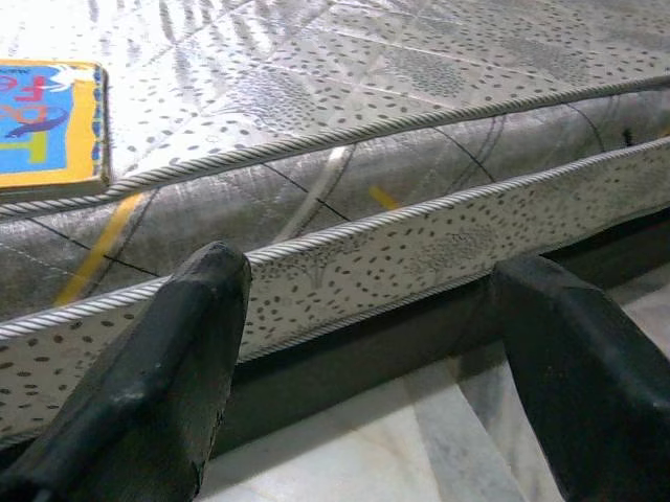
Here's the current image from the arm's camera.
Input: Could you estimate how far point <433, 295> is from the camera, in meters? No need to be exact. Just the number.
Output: 0.48
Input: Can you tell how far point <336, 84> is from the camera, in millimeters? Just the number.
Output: 367
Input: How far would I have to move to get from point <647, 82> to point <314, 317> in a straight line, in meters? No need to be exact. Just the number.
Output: 0.40
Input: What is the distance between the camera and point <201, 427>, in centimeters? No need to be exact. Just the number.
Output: 7
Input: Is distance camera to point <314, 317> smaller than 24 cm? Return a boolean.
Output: False
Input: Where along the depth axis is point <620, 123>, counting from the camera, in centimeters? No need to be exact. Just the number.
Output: 42
